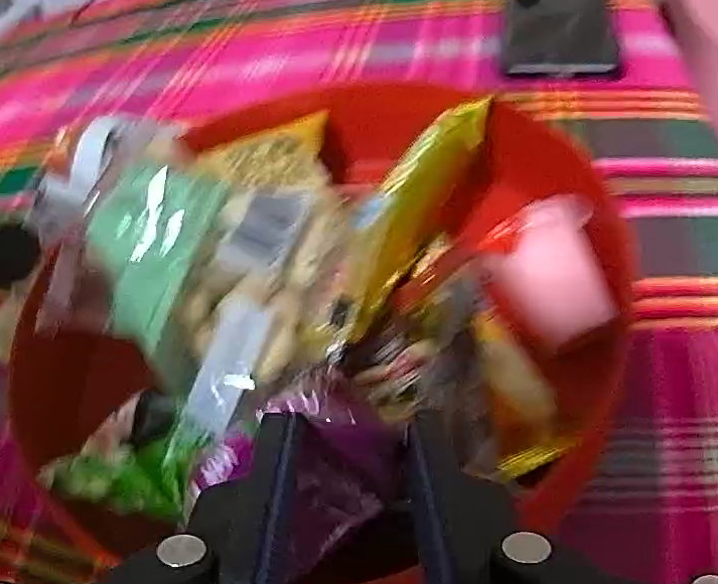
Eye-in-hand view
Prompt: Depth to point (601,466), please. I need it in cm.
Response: Looks like 18.4 centimetres.

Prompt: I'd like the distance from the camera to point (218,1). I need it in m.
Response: About 0.542 metres.

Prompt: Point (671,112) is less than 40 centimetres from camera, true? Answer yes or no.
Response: yes

